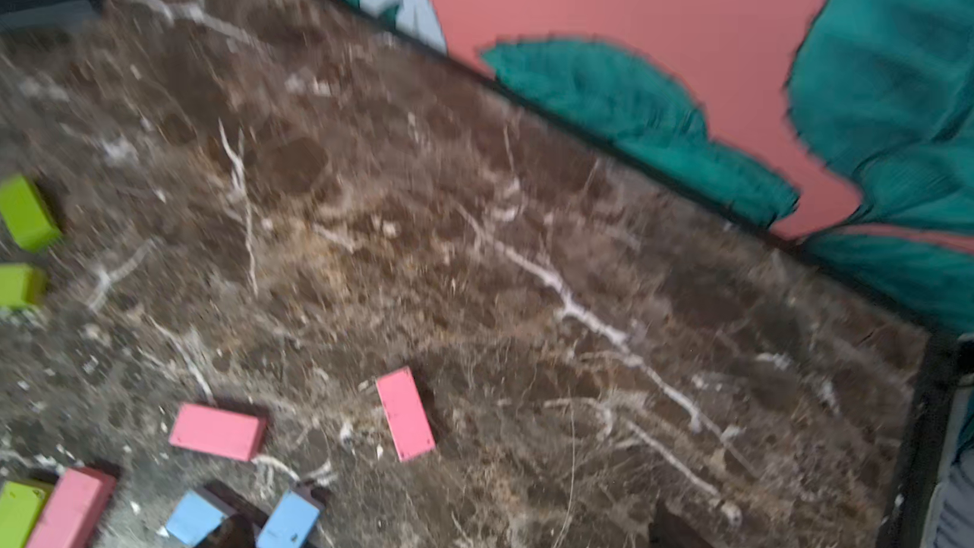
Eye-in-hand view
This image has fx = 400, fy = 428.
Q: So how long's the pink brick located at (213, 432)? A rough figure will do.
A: 0.06 m.
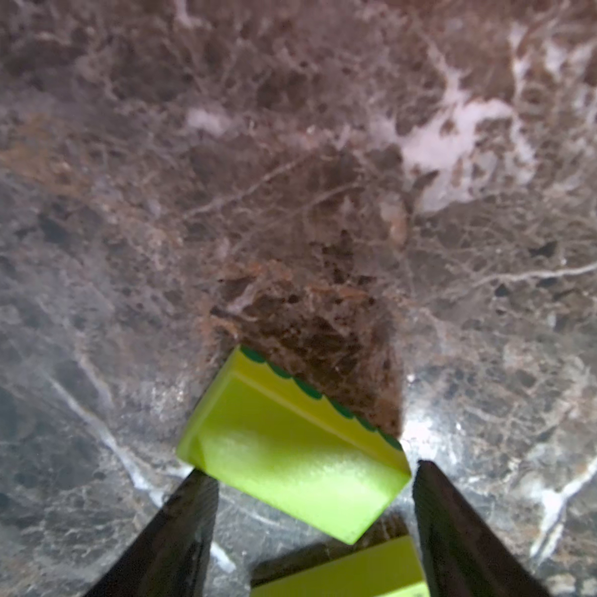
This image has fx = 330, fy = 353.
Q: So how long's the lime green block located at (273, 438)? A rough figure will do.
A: 0.06 m.
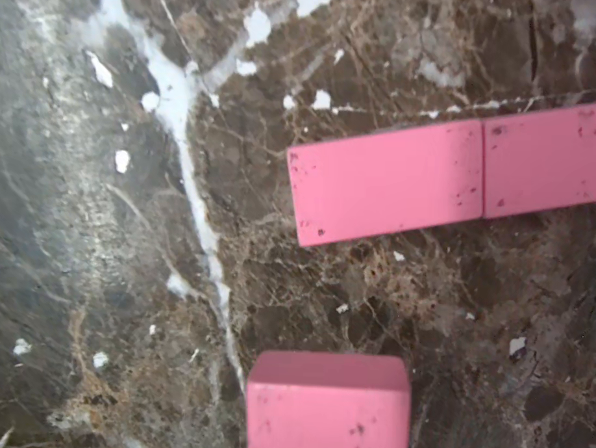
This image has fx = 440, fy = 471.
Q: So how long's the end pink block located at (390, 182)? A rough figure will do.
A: 0.06 m.
